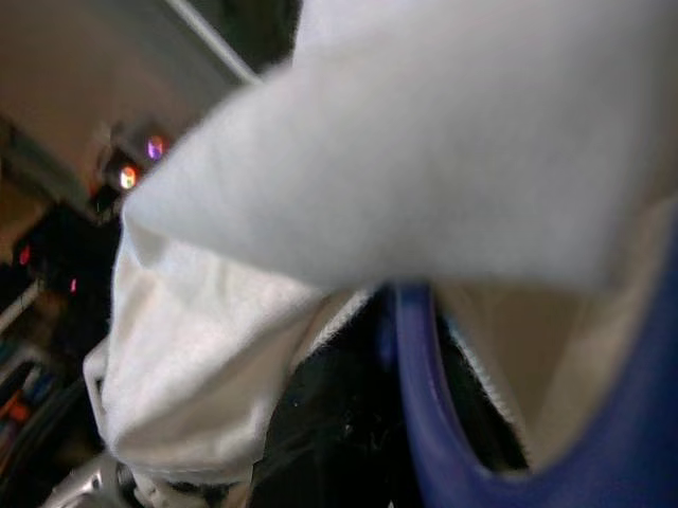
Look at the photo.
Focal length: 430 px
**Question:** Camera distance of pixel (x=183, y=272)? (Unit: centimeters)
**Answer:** 9.8 centimeters

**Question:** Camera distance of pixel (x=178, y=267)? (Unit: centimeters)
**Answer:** 9.9 centimeters

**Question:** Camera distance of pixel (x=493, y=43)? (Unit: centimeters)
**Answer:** 7.6 centimeters

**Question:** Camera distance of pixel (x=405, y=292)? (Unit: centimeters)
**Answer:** 7.4 centimeters

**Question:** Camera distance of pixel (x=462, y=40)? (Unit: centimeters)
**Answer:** 7.7 centimeters

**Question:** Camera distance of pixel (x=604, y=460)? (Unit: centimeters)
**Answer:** 6.1 centimeters

